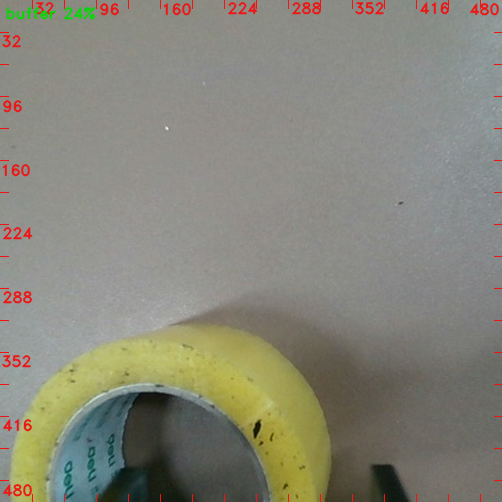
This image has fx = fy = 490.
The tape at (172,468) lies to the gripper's left.
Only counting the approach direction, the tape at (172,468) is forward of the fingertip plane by five centimetres.
